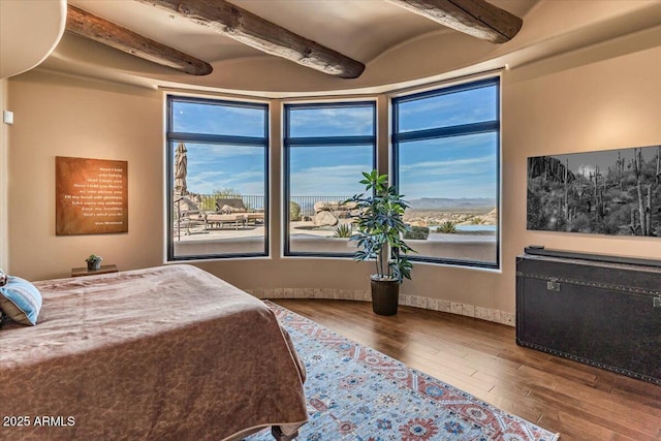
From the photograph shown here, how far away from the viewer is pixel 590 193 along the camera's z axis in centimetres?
317

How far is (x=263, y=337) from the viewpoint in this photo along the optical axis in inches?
72.6

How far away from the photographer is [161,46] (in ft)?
12.8

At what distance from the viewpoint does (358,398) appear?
2.35 m

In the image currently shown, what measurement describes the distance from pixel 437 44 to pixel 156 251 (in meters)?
4.38

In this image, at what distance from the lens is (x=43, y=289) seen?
2.34m

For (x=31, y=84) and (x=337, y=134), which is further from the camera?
(x=337, y=134)

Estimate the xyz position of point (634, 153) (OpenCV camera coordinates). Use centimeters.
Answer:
(264, -58, 293)

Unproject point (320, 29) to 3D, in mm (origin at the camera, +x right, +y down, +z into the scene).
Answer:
(-108, -2102, 3713)

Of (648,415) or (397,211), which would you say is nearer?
(648,415)

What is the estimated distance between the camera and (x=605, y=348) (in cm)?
276

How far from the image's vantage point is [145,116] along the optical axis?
14.2ft

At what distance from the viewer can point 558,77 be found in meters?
3.37

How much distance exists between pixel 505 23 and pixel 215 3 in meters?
2.69

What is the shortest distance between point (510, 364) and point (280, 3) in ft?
12.7

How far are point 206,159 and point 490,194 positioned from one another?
3826 millimetres

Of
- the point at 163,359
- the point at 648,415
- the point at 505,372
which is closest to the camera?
the point at 163,359

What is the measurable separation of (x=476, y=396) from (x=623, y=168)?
7.81ft

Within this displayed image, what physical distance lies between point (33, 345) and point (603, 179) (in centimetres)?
423

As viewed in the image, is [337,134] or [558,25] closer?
[558,25]

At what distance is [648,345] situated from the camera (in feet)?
8.48

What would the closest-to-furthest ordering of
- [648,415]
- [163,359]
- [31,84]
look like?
[163,359] < [648,415] < [31,84]

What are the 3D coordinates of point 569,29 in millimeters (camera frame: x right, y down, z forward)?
(2070, -1654, 2922)
